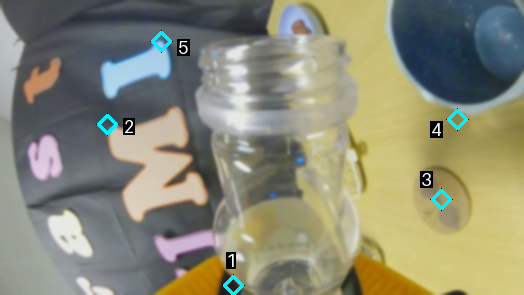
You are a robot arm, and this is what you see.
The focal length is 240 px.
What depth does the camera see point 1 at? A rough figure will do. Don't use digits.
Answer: Four inches
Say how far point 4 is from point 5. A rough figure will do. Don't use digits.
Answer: Thirty-four inches
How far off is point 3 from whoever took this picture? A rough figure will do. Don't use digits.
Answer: Eight inches
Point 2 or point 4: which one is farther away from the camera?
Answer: Point 2
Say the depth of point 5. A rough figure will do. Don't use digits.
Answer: Twenty-eight inches
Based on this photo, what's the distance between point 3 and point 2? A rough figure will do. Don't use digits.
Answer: Thirty-five inches
